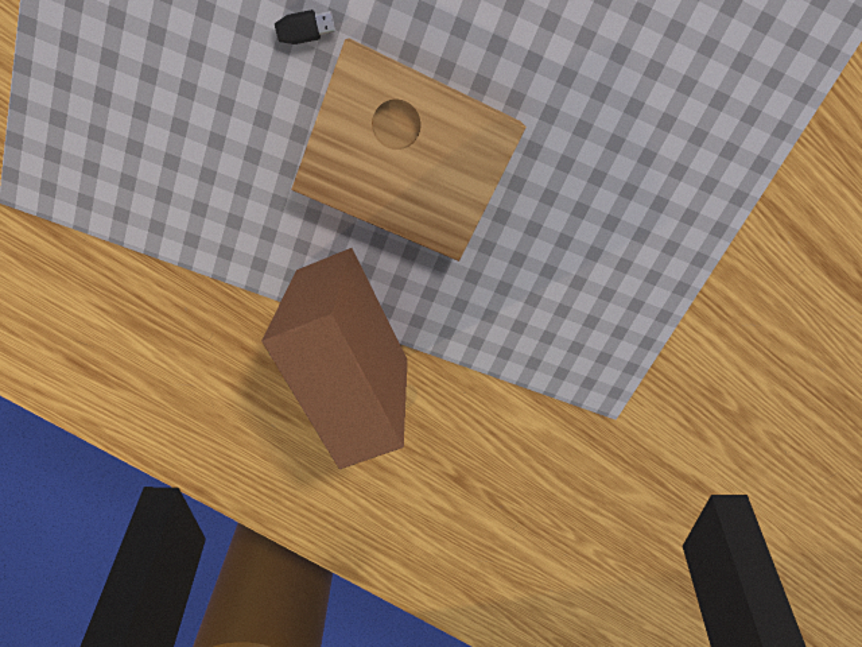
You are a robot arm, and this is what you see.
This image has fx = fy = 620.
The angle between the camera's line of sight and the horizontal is 64 deg.
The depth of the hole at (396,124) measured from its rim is 0.5 centimeters.
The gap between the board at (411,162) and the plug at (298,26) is 0.6 centimeters.
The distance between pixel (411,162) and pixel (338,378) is 10.0 centimeters.
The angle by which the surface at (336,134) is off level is 0 deg.
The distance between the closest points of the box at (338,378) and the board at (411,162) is 2.0 centimeters.
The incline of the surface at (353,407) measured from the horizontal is 0 deg.
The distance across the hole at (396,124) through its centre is 2.1 centimeters.
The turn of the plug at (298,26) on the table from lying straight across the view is 10 deg.
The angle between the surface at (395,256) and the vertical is 90 deg.
